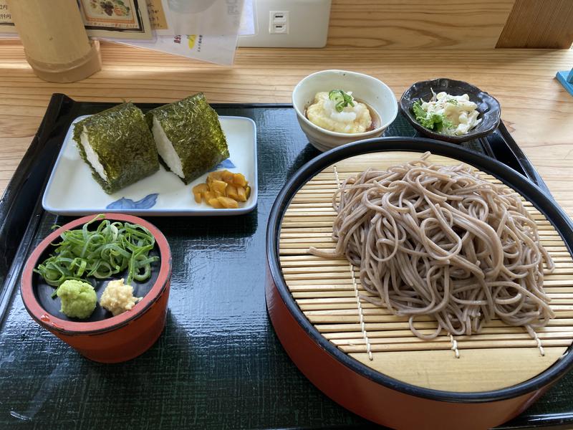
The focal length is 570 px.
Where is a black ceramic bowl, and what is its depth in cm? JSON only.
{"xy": [453, 89], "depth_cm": 62.2}
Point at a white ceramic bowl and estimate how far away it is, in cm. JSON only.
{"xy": [359, 92], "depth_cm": 61.7}
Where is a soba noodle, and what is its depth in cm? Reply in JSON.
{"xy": [441, 247], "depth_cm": 40.9}
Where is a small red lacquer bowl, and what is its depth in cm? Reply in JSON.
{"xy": [109, 328], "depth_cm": 38.2}
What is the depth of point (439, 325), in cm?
39.7
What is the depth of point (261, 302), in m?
0.467
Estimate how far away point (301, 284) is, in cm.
41.6
